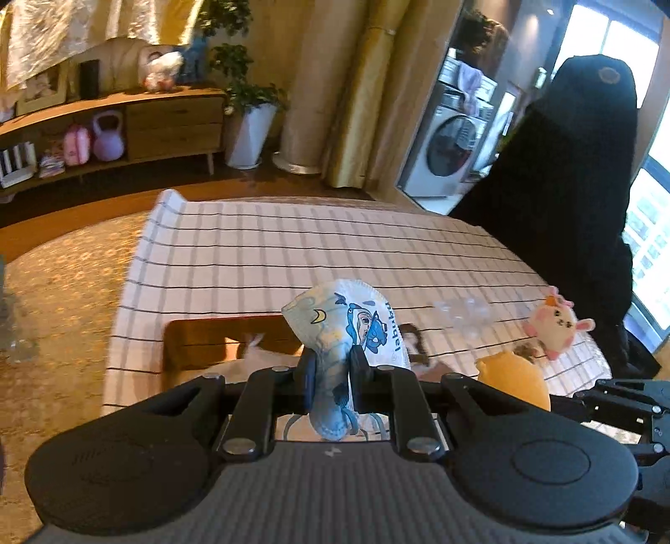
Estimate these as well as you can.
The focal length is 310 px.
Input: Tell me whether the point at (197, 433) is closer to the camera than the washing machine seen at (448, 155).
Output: yes
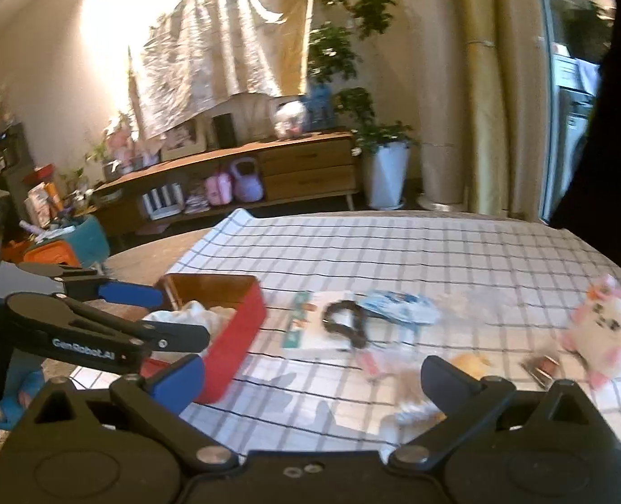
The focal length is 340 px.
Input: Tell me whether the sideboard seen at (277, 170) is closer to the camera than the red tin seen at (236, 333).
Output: no
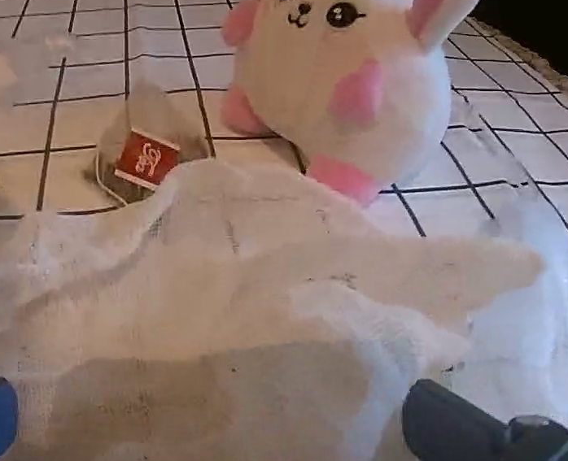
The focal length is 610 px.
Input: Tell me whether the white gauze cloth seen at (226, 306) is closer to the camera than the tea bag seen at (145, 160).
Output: yes
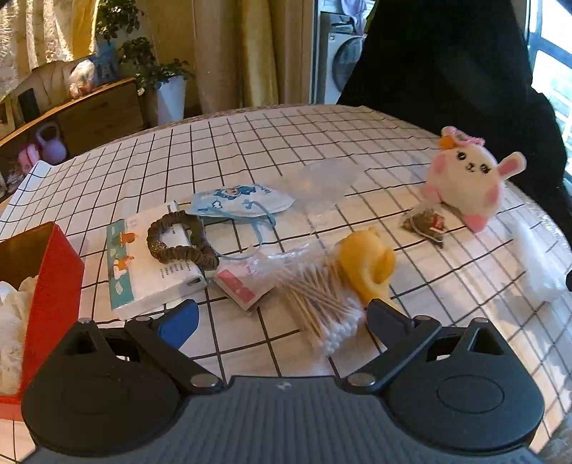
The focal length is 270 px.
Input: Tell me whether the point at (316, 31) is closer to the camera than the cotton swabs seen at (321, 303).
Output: no
